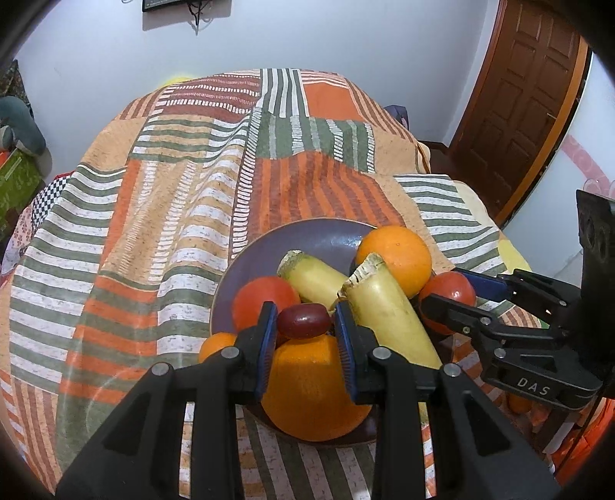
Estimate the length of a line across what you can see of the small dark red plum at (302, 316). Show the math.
Physical size: about 1.8 cm
Endpoints: (301, 303), (306, 339)
Apparent size = sqrt((306 - 301)^2 + (339 - 303)^2) = 36 px
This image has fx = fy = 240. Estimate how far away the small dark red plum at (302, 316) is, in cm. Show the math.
Distance = focal length * physical size / apparent size = 240 * 1.8 / 36 = 12.0 cm
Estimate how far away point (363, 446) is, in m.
0.116
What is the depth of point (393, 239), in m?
0.173
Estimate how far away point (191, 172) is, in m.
0.270
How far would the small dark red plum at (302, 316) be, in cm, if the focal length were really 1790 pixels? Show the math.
Distance = focal length * physical size / apparent size = 1790 * 1.8 / 36 = 89.5 cm
